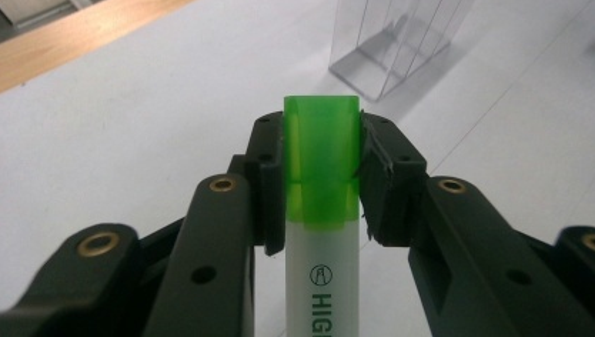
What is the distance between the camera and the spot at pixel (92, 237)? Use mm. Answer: 63
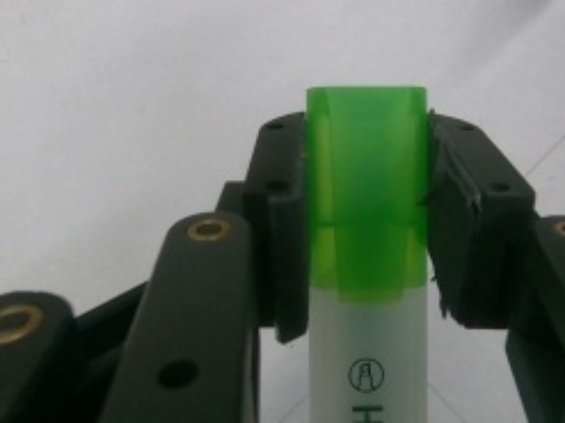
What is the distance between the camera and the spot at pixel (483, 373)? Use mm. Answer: 173
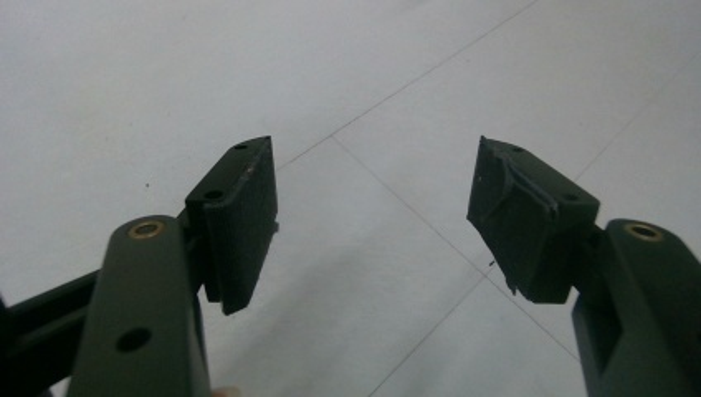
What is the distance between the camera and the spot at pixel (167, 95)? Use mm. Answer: 186
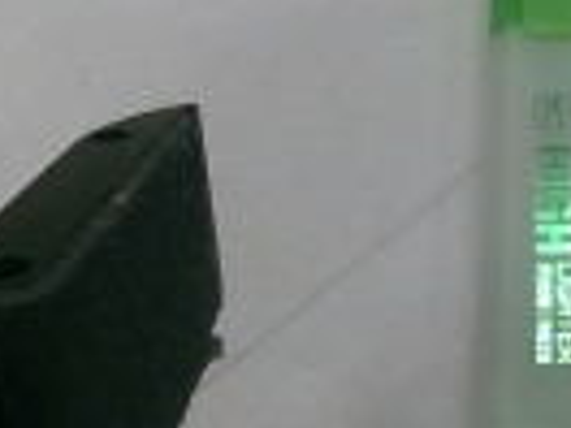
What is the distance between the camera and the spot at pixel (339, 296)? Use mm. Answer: 158
